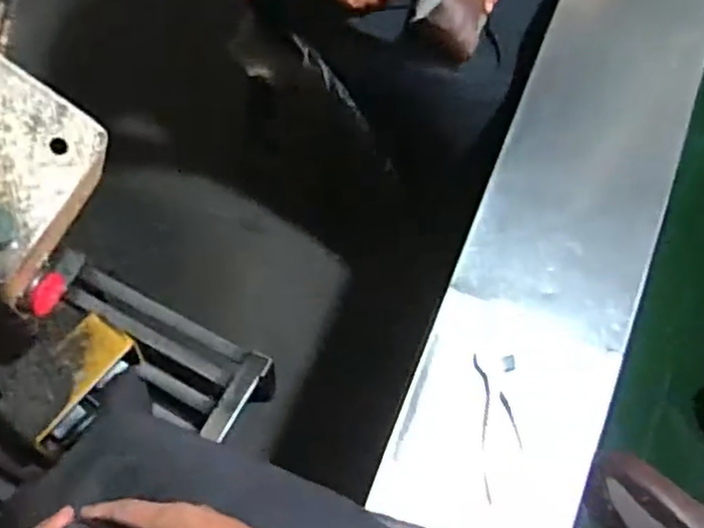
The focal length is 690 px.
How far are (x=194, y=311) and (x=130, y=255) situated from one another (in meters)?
0.186

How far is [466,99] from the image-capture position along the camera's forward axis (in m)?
1.063

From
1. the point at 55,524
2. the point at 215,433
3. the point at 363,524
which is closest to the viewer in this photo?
the point at 55,524

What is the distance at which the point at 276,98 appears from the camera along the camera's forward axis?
4.224ft

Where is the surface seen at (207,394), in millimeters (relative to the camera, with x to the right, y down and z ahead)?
(-268, 243, 1244)

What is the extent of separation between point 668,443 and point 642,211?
294 millimetres

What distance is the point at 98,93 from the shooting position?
1401mm

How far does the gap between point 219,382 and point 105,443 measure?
61.9cm

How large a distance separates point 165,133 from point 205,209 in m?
0.170

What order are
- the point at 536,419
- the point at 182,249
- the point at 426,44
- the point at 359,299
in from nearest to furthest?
the point at 536,419 < the point at 426,44 < the point at 359,299 < the point at 182,249

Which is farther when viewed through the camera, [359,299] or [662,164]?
[359,299]

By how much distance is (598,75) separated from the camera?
1004 mm

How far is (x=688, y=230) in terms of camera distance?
107.9 centimetres

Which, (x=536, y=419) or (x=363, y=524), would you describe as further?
(x=536, y=419)

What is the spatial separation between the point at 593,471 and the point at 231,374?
0.686m

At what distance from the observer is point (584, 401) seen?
32.08 inches

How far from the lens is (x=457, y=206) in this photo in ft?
3.734

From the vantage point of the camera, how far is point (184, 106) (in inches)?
53.95

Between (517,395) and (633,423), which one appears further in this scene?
(633,423)

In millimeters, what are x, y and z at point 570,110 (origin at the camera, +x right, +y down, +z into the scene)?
(276, -192, 940)

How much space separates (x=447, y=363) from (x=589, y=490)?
21.0 centimetres

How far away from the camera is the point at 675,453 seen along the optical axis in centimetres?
88.8

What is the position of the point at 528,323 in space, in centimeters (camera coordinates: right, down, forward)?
(20.9, 7.4, 85.6)
